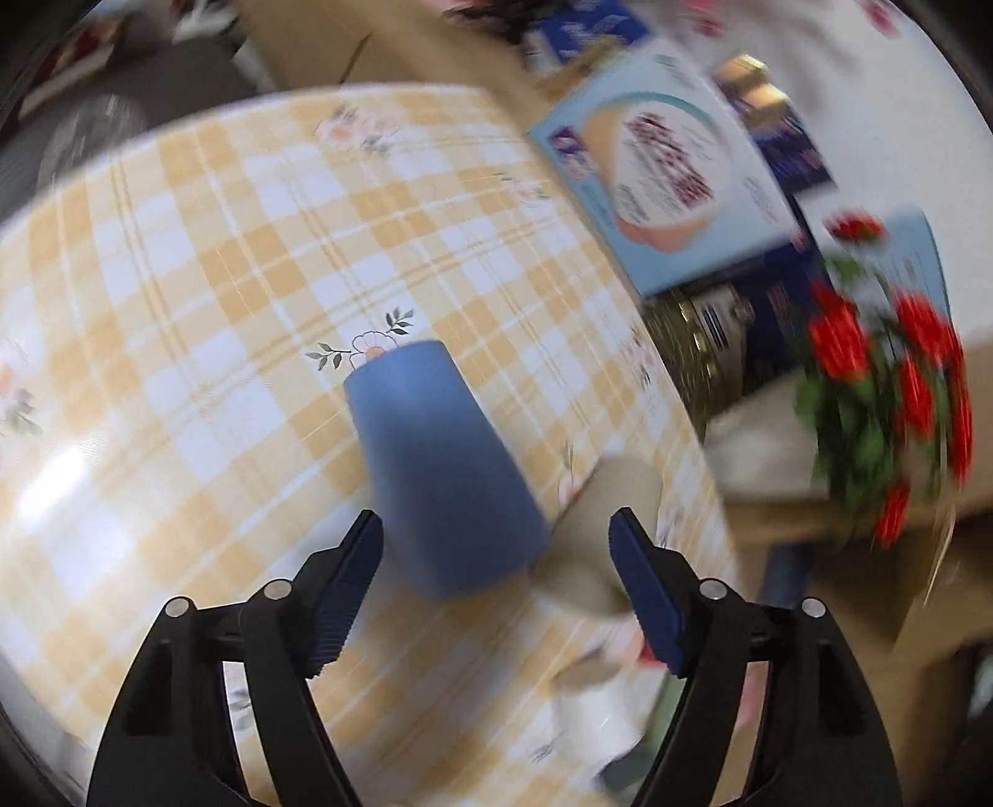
In reality, the blue cup is 6.2 cm wide.
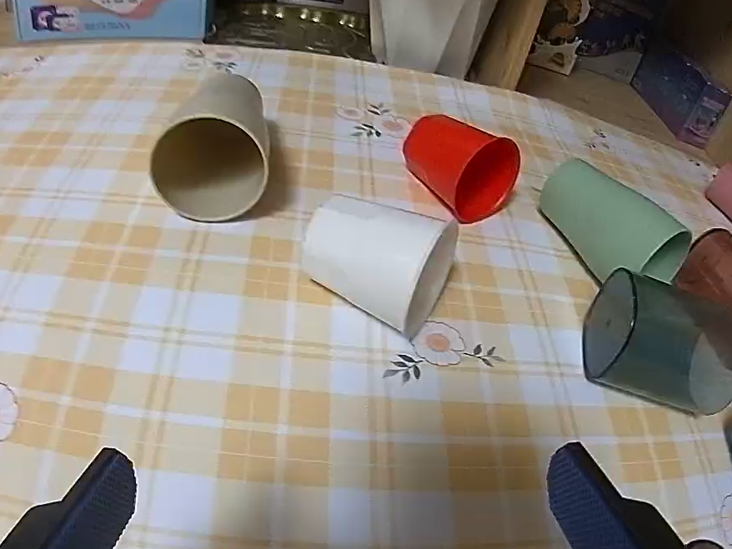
In reality, the white cup at (x=385, y=257) is 5.3 cm wide.
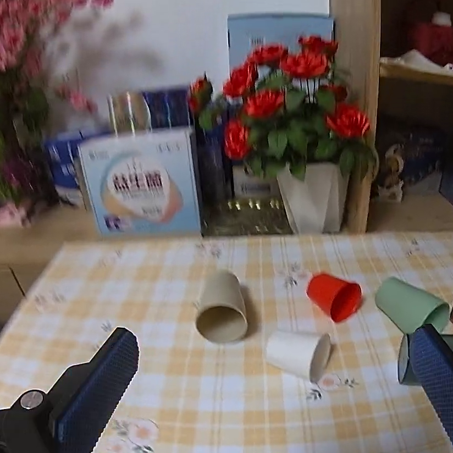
In reality, the beige cup at (x=220, y=318) is 6.4 cm wide.
